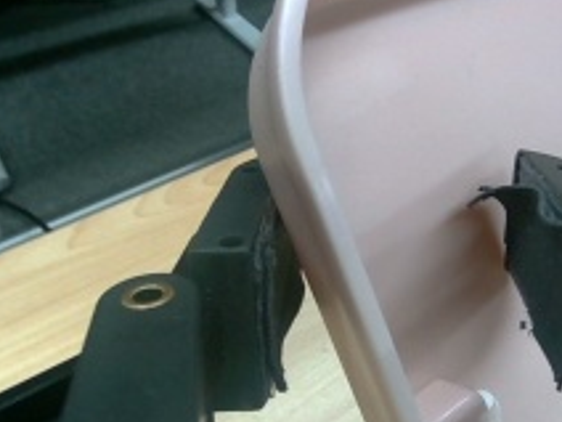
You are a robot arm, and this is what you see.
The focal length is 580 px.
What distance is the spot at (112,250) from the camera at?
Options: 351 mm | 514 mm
351 mm
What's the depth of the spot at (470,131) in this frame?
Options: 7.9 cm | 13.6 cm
13.6 cm
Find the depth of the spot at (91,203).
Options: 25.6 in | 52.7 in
52.7 in
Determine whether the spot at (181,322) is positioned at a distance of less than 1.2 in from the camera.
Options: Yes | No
No
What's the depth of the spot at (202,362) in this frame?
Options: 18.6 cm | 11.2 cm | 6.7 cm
6.7 cm
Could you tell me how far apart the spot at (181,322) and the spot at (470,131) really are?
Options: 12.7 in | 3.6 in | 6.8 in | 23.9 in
3.6 in
